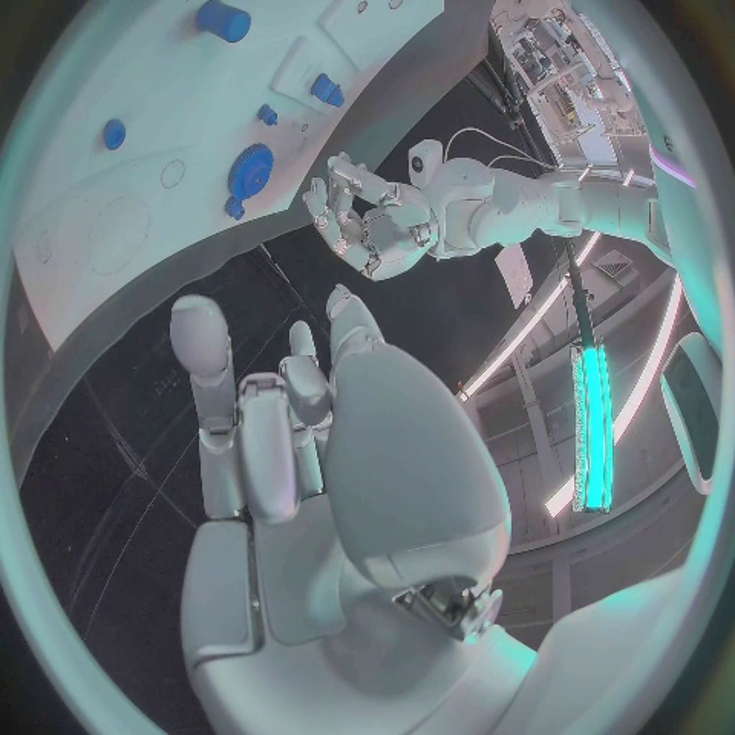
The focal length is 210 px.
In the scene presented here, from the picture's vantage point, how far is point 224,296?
28.43 inches

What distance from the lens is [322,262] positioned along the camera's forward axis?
882 millimetres

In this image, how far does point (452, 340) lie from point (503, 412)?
203.5cm

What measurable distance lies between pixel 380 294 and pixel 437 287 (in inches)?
11.36

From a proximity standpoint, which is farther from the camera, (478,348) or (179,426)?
(478,348)

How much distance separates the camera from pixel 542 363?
2057mm

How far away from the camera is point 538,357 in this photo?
2297 mm

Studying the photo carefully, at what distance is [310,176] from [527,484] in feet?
9.363

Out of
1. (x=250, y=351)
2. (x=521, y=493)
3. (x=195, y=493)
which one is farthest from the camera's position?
(x=521, y=493)

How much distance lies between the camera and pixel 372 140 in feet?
1.253

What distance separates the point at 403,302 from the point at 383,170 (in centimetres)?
51.1

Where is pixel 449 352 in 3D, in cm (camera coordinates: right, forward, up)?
(49.3, 107.3, 6.0)

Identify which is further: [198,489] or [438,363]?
[438,363]

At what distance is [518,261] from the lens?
89.6 cm

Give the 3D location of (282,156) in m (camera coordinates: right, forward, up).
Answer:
(-0.108, 0.219, 0.234)

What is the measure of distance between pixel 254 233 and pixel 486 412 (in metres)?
3.113

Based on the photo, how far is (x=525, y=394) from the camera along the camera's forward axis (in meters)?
1.920

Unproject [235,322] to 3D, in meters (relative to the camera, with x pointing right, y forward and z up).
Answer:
(-0.510, 0.747, 0.145)

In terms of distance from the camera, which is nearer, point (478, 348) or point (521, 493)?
point (478, 348)

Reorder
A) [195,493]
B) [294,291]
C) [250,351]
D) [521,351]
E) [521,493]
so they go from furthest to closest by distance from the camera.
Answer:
1. [521,351]
2. [521,493]
3. [294,291]
4. [250,351]
5. [195,493]

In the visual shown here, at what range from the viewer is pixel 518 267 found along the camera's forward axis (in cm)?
90.9

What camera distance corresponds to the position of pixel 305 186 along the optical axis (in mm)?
334

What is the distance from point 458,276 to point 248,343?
101.5 centimetres
